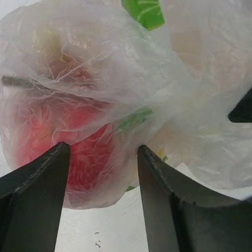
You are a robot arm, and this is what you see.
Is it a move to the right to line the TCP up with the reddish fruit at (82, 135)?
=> No
